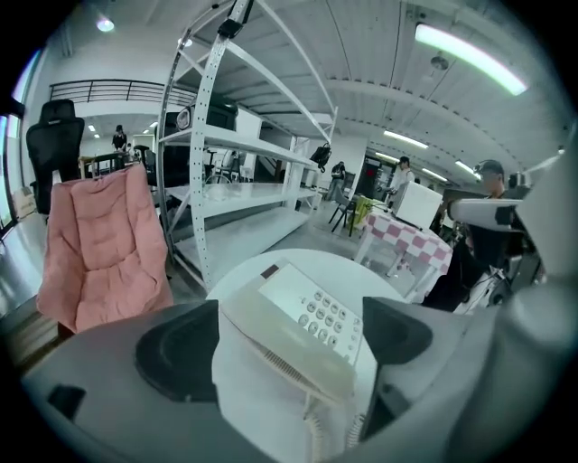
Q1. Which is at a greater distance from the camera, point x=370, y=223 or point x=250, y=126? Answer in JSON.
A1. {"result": "point x=250, y=126"}

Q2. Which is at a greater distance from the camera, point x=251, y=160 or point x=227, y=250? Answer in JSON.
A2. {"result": "point x=251, y=160"}

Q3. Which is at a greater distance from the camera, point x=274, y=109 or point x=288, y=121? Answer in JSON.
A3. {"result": "point x=288, y=121"}

